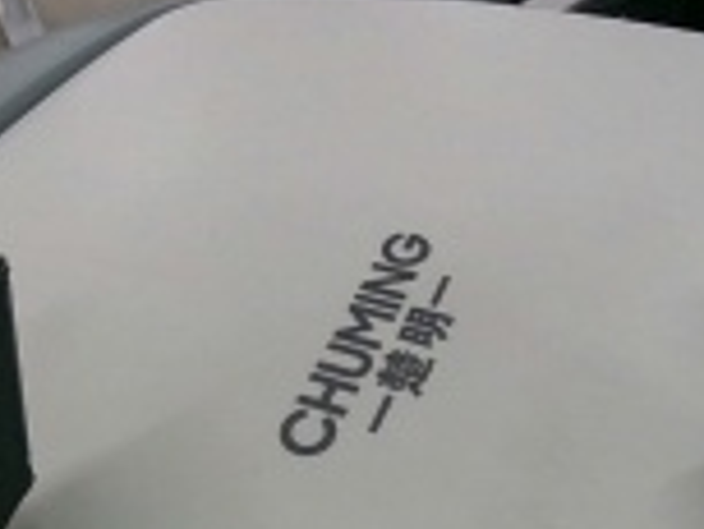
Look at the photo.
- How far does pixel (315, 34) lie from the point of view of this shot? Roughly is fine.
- 18 centimeters
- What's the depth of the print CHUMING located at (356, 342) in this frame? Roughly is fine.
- 11 centimeters
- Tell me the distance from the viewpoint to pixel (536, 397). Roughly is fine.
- 10 centimeters
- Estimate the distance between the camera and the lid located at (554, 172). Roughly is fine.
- 14 centimeters
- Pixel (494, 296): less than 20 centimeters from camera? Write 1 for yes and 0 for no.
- 1
